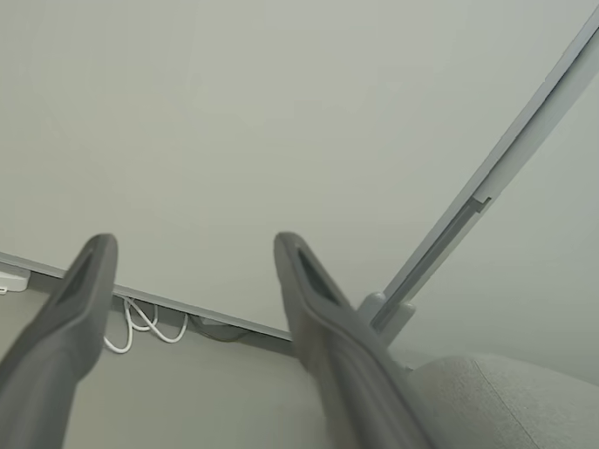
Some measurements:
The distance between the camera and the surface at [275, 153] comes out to 71.7cm.
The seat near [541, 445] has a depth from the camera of 54.3cm.
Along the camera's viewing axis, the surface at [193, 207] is 72.5cm out.
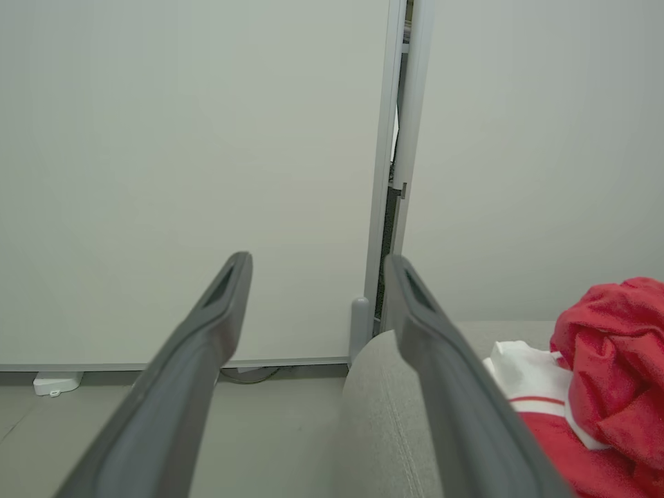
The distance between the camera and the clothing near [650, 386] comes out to 20.4cm.
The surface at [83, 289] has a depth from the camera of 68.1cm.
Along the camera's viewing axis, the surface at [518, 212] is 72.7cm out.
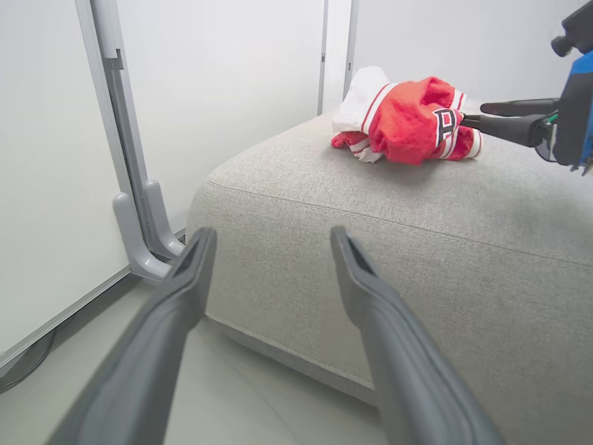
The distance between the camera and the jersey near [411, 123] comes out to 32.1cm.
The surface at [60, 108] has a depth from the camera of 44.7cm.
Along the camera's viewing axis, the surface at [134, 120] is 57.6cm out.
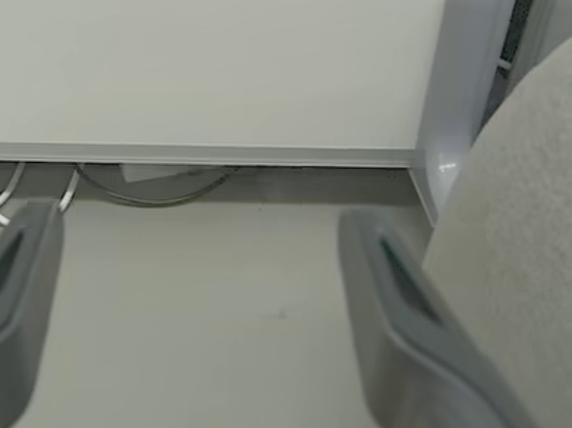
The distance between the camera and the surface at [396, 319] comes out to 8.4cm.
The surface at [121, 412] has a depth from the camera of 50.7cm.
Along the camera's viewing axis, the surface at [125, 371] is 53.5cm out.
